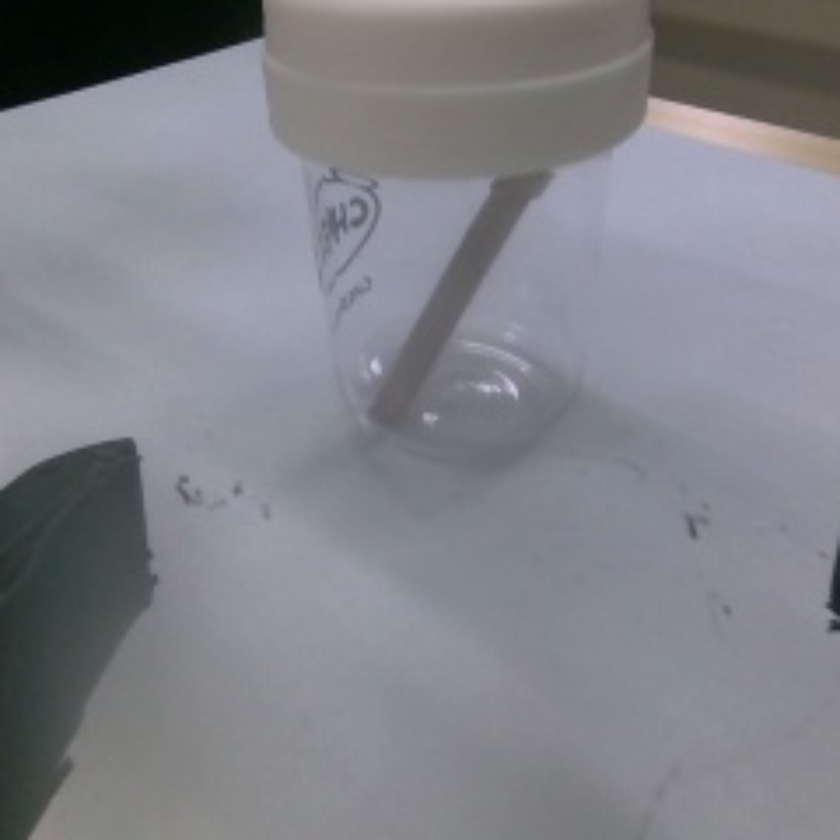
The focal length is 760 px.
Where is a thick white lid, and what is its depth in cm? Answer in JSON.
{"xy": [425, 89], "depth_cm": 13.1}
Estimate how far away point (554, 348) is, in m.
0.190
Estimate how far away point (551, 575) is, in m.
0.176
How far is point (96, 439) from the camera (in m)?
0.220
